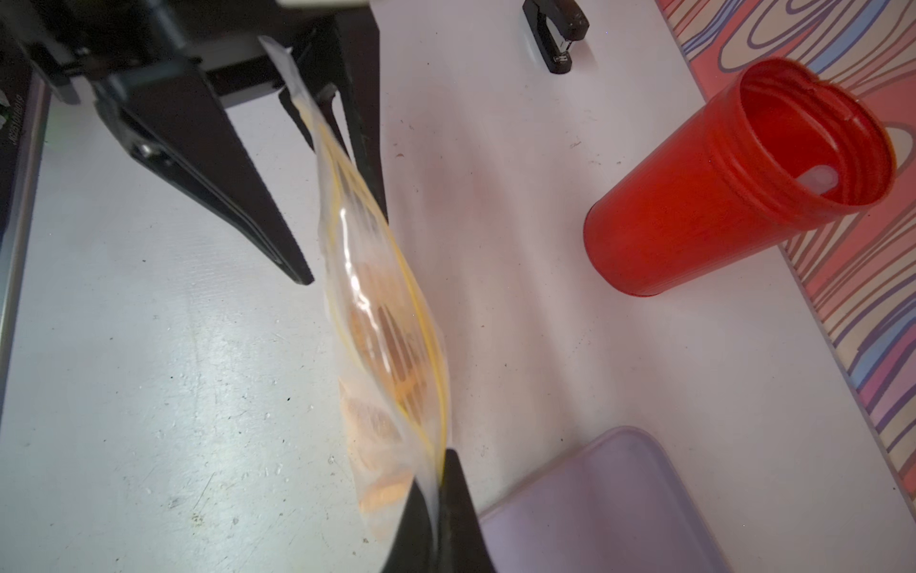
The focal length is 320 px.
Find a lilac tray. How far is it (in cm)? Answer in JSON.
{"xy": [606, 514], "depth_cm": 25.8}
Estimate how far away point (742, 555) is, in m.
0.268
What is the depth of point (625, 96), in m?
0.408
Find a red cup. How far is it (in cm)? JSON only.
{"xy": [663, 219], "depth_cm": 24.4}
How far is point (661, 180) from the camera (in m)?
0.238
